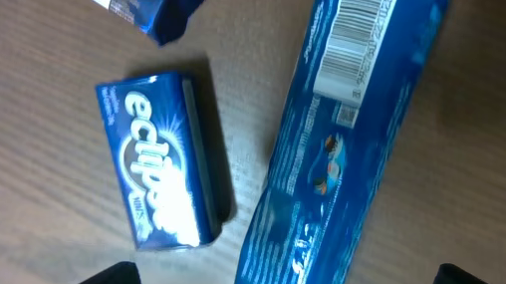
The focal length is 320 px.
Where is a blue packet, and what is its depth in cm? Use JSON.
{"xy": [375, 22], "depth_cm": 9.3}
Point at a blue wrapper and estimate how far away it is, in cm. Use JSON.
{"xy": [157, 7], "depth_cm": 12.5}
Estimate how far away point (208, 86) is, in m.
0.148
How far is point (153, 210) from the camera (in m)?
0.140
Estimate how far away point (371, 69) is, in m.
0.096
